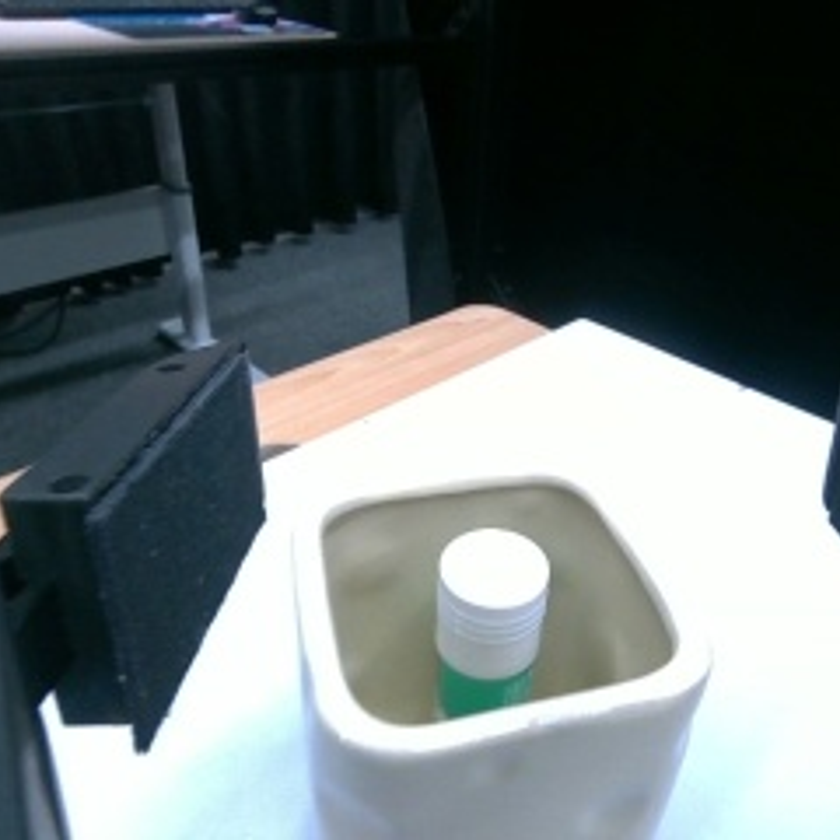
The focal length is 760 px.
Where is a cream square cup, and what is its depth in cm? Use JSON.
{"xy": [547, 768], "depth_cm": 14.3}
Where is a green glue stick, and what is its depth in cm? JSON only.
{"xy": [491, 565], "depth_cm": 17.8}
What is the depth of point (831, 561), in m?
0.342
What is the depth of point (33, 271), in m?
1.538
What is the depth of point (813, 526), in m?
0.363
